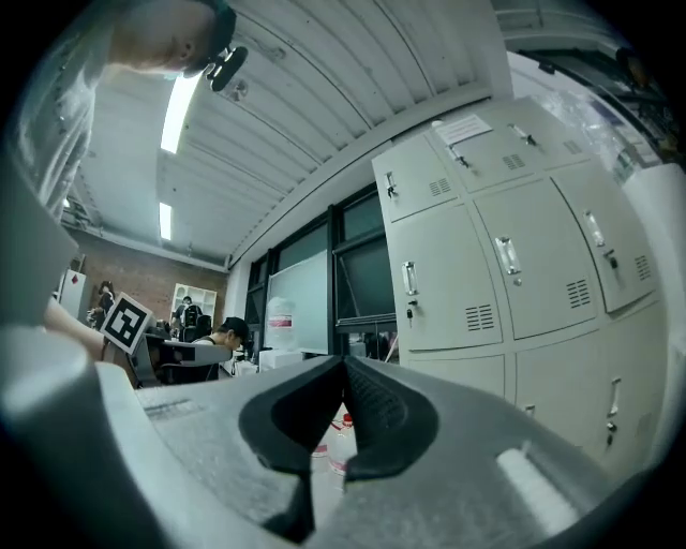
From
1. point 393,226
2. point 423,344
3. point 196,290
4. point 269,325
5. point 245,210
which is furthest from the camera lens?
point 196,290

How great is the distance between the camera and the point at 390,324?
1.217 meters

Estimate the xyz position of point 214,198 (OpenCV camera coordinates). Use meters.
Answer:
(-2.058, -1.217, 2.049)

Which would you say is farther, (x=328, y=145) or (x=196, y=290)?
(x=196, y=290)

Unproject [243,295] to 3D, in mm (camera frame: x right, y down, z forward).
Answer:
(-2281, 468, 3351)

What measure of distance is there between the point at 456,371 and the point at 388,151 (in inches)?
37.67

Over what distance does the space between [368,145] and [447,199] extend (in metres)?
1.456

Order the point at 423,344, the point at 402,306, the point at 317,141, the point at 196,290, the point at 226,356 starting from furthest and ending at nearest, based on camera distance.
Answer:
the point at 196,290, the point at 317,141, the point at 402,306, the point at 423,344, the point at 226,356

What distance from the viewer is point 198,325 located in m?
1.729

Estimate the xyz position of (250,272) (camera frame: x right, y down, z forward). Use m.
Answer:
(-2.233, -0.049, 3.564)

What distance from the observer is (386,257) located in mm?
1513

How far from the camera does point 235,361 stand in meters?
2.594

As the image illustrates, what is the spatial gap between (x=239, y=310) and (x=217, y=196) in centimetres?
236.5

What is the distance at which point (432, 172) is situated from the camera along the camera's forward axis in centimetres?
52.2

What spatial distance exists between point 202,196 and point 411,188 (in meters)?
3.001

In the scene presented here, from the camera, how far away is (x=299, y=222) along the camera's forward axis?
2.396 m

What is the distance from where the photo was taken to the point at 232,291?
3471mm

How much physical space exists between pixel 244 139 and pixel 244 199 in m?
1.037

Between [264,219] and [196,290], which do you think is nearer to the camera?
[264,219]

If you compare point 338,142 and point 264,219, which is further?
point 264,219

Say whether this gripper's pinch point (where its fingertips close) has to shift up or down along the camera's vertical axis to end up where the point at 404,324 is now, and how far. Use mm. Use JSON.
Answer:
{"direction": "down", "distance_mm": 102}

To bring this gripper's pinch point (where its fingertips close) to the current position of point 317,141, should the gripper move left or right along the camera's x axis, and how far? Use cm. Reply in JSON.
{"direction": "left", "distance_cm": 28.2}

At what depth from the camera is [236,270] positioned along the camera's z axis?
3.540 meters

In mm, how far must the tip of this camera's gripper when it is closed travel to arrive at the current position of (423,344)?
426

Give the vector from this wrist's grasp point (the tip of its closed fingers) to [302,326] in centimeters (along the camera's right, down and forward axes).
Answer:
(-52.3, 61.5, 190.6)

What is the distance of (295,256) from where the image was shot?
262.9cm

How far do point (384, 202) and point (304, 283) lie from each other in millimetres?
1742
